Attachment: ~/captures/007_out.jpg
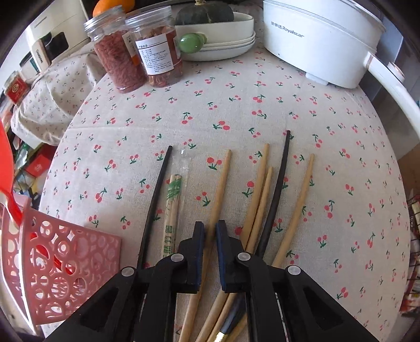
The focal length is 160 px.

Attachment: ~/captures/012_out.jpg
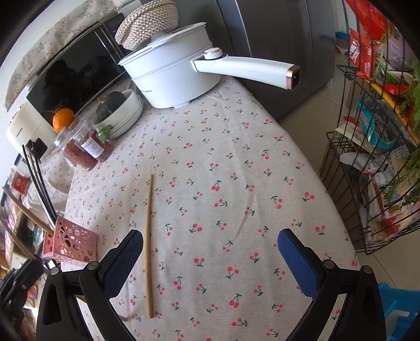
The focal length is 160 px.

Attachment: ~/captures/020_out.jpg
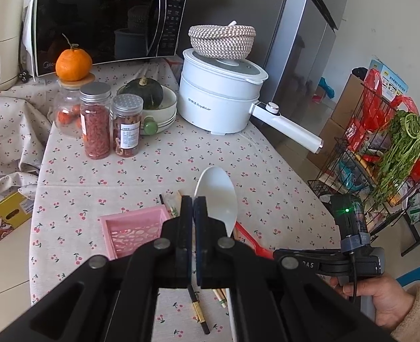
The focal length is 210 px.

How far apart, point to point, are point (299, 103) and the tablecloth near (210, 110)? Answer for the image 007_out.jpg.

~0.118 m.

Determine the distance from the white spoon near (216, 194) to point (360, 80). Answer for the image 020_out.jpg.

~1.134 m.

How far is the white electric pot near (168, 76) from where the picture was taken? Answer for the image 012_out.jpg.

~0.276 m.

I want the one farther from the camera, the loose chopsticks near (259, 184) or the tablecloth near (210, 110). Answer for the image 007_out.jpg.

The tablecloth.

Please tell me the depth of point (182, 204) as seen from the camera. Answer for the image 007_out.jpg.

~0.134 m.

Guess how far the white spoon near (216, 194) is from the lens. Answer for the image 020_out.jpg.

~0.173 m.

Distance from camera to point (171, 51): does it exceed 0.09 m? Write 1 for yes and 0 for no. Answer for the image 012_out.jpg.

1

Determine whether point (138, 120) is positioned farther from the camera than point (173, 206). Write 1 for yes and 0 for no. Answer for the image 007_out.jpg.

1

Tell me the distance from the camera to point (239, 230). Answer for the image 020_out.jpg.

~0.352 m.

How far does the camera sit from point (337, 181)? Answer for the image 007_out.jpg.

~0.130 m.

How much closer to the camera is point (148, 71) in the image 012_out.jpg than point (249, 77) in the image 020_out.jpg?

0.169 m.

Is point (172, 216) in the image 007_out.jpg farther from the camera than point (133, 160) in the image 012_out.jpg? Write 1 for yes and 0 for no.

0

